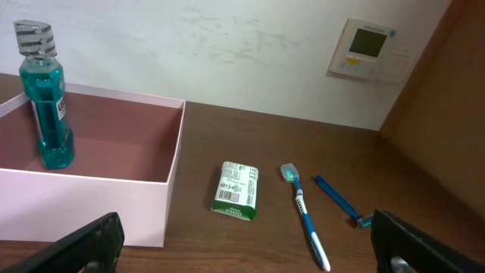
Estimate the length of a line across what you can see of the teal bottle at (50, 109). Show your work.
Physical size ≈ 17.9 cm
Edge pixels: (29, 21), (64, 167)
Size in the image = √((64 − 29)² + (167 − 21)²) = 150 px
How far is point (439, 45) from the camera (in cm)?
58.7
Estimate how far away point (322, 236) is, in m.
0.33
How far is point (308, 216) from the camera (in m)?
0.34
